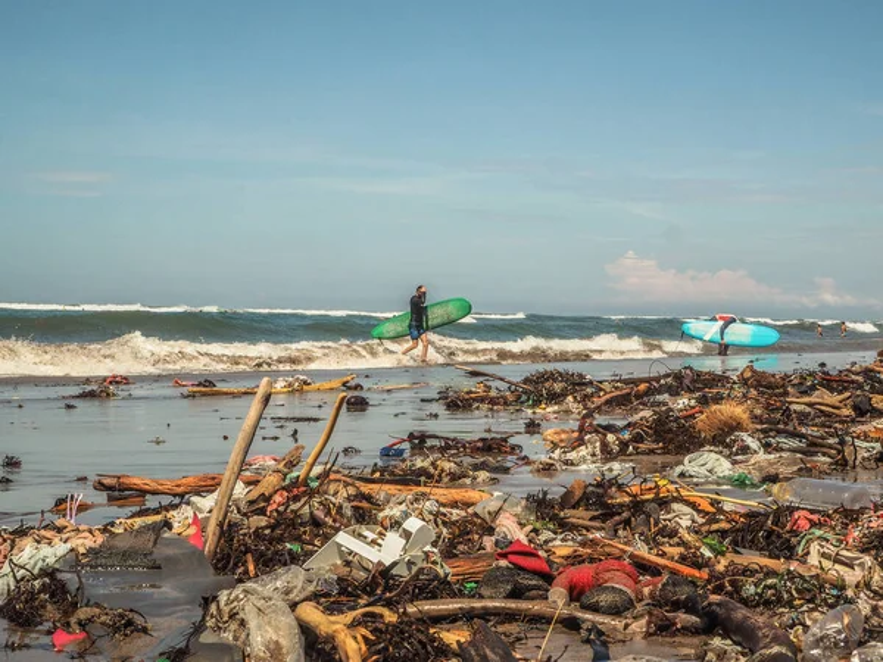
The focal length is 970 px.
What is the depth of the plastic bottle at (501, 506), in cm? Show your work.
Edges: (474, 512), (524, 500)
Real size: about 39.1 cm
Apparent size = sqrt((524 - 474)^2 + (512 - 500)^2) = 51 px
Depth = focal length * real size / apparent size = 970 * 39.1 / 51 = 743.7 cm
